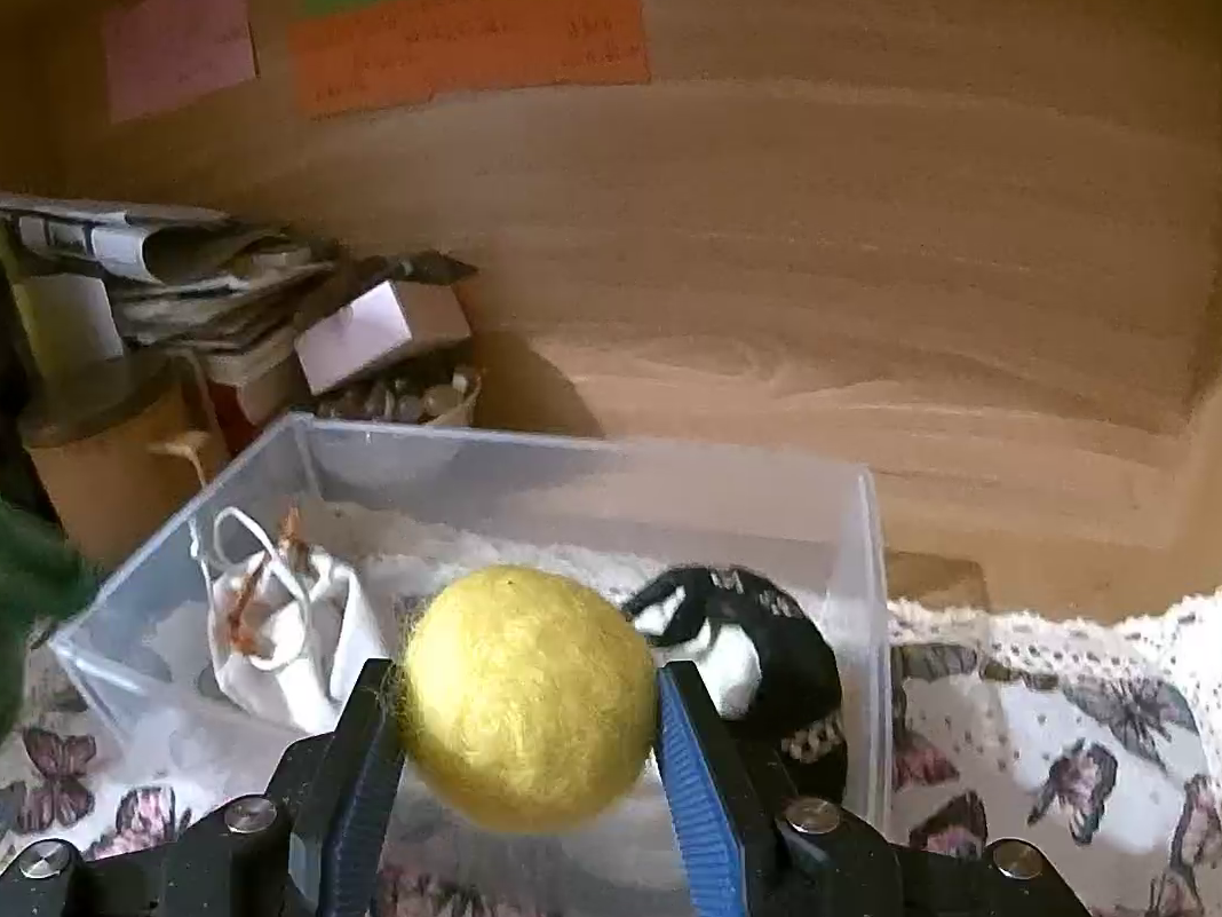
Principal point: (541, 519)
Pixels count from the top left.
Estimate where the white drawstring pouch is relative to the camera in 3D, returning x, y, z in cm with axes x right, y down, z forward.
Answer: (-9.1, 4.7, 25.6)
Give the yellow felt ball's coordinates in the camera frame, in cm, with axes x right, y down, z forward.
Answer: (0.0, 2.8, 10.4)
